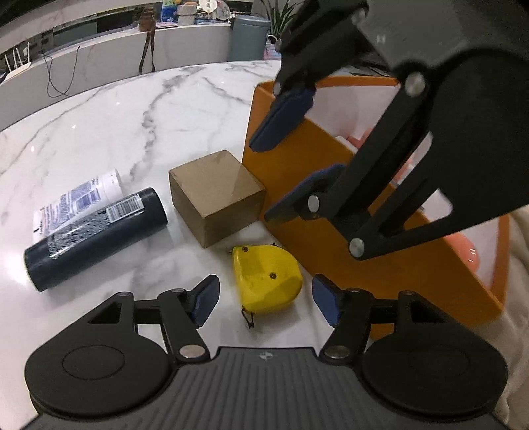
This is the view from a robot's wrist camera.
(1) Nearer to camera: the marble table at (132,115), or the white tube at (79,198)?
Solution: white tube
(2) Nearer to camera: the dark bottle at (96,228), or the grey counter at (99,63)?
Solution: dark bottle
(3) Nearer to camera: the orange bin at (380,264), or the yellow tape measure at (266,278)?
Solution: orange bin
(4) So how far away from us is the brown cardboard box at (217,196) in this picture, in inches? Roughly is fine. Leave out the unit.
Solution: 7
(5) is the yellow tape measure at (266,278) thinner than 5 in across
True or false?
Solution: True
